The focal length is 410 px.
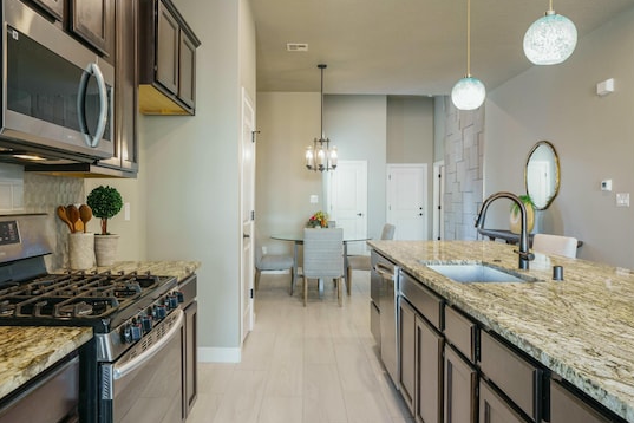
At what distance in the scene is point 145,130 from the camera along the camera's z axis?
116 inches

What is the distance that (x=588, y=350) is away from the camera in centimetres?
93

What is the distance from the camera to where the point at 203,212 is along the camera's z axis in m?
3.00

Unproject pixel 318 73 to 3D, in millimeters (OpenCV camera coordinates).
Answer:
(12, -1886, 5572)

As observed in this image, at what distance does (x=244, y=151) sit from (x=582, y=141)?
3662mm

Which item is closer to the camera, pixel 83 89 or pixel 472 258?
pixel 83 89

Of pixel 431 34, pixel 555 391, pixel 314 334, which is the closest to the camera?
pixel 555 391

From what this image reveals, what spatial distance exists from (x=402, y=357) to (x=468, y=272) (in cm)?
61

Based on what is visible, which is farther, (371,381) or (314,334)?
(314,334)

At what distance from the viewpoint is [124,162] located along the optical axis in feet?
6.42

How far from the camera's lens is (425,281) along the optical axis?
1.81 metres

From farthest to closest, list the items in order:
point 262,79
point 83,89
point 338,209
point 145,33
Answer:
point 338,209 → point 262,79 → point 145,33 → point 83,89

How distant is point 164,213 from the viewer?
2982 millimetres

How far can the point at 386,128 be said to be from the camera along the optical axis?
8.10 m

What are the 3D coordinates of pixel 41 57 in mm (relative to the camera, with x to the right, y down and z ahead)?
(-846, -474, 1213)

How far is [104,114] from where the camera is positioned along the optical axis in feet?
4.92

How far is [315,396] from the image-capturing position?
255 centimetres

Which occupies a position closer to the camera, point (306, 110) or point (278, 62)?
point (278, 62)

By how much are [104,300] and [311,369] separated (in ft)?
6.47

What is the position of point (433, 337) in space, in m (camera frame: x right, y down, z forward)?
(0.49, 0.53, 1.74)

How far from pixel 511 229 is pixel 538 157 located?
1.05m

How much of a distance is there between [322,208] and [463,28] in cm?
330

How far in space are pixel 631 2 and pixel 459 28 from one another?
4.65 feet
